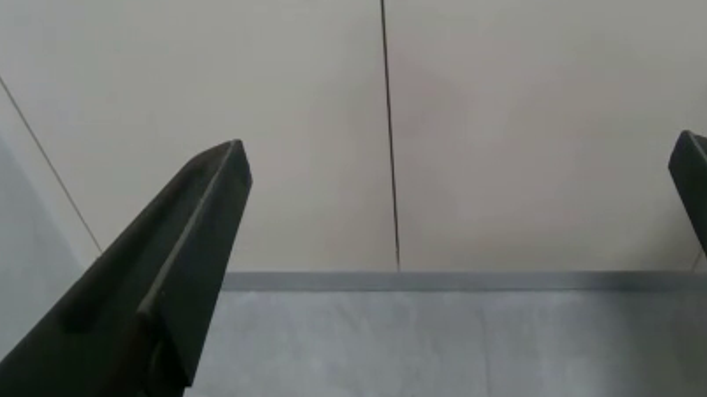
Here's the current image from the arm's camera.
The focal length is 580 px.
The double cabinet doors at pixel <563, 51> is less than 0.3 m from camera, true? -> no
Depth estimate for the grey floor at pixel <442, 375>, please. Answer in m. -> about 0.767 m
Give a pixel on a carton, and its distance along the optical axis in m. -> There isn't a carton in this view.
